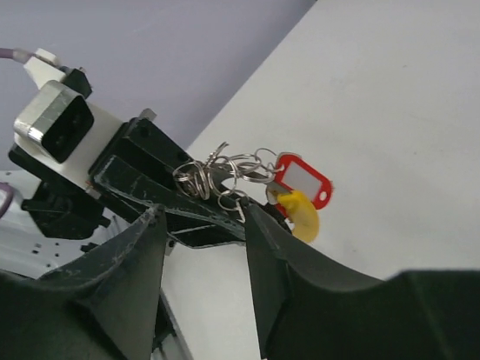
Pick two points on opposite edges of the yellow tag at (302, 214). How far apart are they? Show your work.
True size: about 1.7 cm
Endpoints: (290, 220), (315, 208)
Size in pixels = sqrt((315 - 290)^2 + (220 - 208)^2) = 28 px
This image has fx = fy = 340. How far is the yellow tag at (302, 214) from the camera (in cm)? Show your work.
Distance = focal length * true size / size in pixels = 340 * 1.7 / 28 = 20.6 cm
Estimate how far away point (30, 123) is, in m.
0.204
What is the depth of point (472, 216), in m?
0.340
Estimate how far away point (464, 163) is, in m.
0.374
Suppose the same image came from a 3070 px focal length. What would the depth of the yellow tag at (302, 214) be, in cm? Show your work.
Distance = focal length * true size / size in pixels = 3070 * 1.7 / 28 = 186.4 cm
